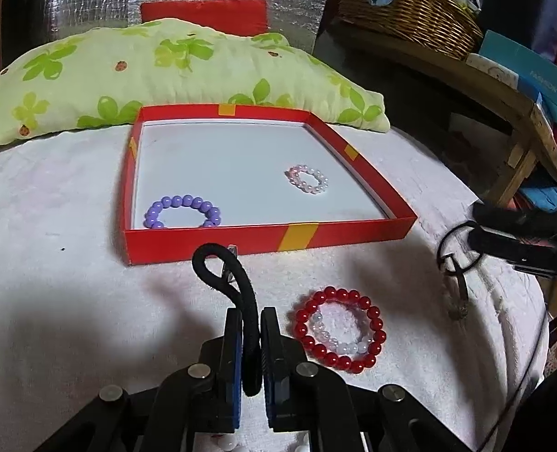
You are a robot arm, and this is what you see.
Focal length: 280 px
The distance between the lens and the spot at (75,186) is 0.229 meters.
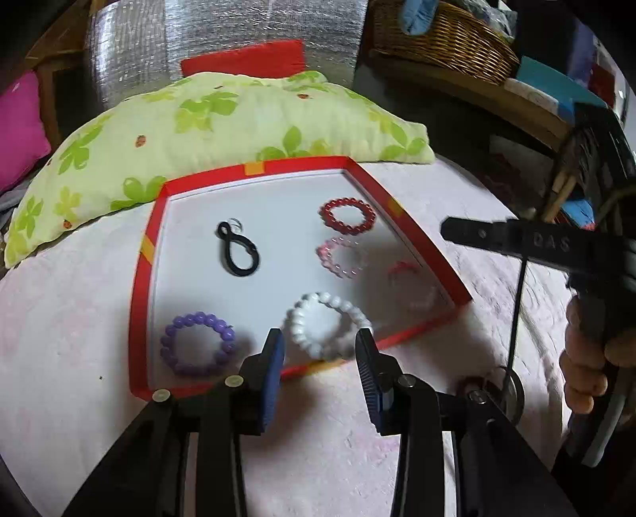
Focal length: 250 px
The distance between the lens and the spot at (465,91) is 0.393 meters.
